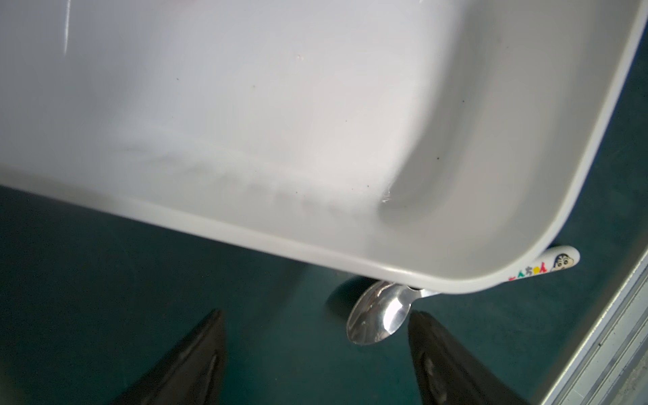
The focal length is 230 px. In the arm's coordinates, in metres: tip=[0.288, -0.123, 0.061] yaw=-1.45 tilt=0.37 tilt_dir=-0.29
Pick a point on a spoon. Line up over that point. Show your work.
Spoon: at (381, 308)
Going straight down, the gripper lands at: (308, 270)
Offset right in the image ≈ 0.042 m
Offset up in the image ≈ -0.018 m
Image right, in the arm's axes = (cos(yaw), sin(yaw)) = (cos(-1.45), sin(-1.45)) = (0.121, -0.993)
Image up, in the arm's axes = (-sin(yaw), cos(yaw)) = (0.993, 0.121)
Move = offset right × image right + offset up × image up = 0.042 × (0.121, -0.993) + (-0.018) × (0.993, 0.121) = (-0.013, -0.044) m
New position = tip + move = (0.288, -0.123) + (-0.013, -0.044) = (0.275, -0.167) m
Distance to move = √((-0.013)² + (-0.044)²) = 0.046 m
Already lined up (within 0.02 m)? 0.046 ≥ 0.02, so no
